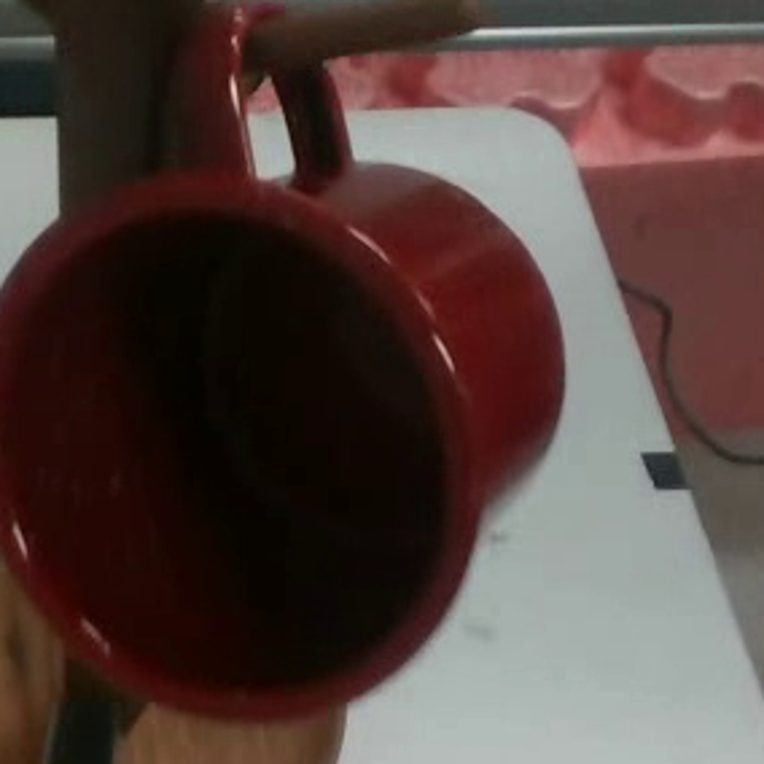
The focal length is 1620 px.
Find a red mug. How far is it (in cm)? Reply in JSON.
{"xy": [262, 396], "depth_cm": 37.4}
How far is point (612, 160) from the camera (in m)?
1.111
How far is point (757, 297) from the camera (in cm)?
125.2
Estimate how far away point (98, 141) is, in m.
0.326
